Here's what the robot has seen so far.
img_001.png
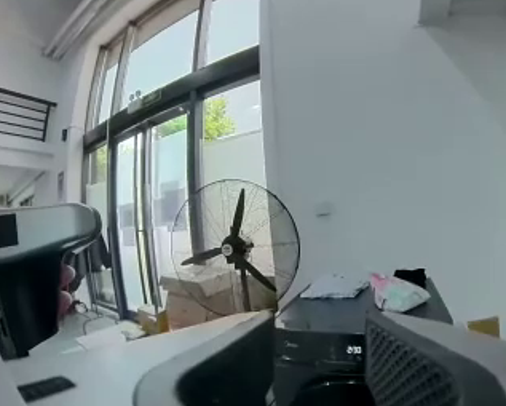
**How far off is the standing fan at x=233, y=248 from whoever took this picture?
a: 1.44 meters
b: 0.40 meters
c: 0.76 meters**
a

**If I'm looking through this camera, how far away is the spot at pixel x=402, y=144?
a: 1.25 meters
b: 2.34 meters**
a

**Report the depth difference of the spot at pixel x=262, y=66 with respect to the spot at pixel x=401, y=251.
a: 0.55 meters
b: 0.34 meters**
a

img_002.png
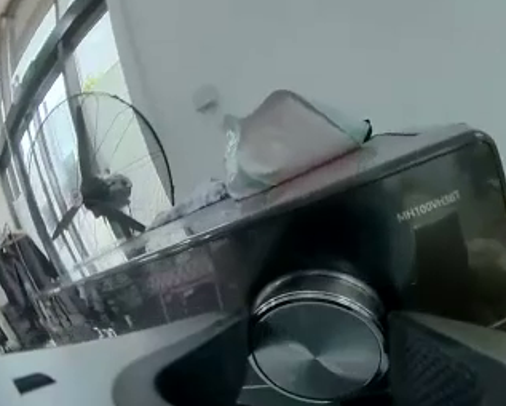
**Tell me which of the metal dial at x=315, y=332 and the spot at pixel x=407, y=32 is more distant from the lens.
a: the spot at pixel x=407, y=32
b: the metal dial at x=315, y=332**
a

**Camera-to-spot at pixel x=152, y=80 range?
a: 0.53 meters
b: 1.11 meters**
b

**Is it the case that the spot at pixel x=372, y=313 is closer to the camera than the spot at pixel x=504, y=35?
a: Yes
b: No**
a

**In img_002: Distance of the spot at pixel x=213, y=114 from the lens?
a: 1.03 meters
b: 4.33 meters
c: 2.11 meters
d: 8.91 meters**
a

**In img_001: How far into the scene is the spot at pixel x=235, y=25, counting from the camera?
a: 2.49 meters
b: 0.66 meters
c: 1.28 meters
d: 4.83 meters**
a

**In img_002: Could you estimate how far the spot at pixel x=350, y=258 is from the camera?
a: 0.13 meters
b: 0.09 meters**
b

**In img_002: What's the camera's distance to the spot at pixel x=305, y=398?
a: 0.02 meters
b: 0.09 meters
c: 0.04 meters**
b

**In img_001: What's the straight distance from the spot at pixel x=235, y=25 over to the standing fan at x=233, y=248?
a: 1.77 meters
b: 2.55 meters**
b

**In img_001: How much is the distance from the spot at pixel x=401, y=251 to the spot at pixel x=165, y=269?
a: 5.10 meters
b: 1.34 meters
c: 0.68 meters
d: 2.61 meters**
d

